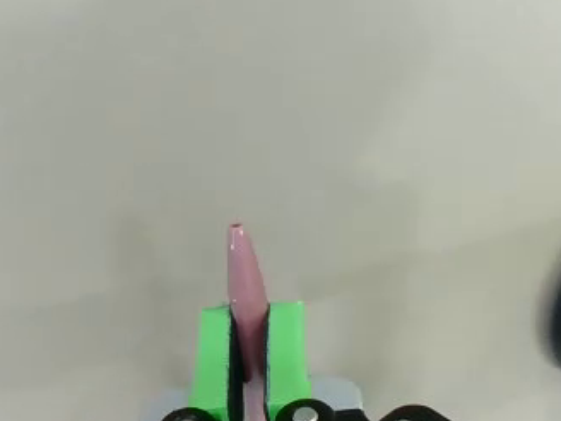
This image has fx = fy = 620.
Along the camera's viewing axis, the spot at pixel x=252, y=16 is 6 inches out.
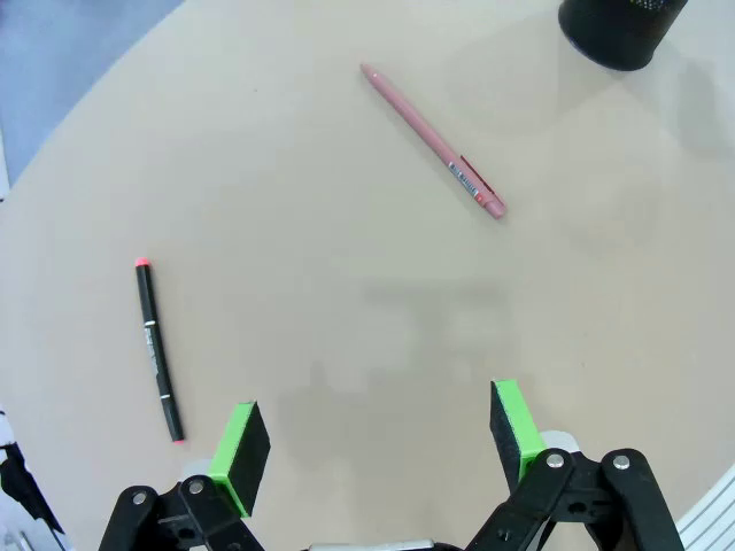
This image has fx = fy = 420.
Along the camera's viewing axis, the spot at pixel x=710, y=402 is 8 inches out.
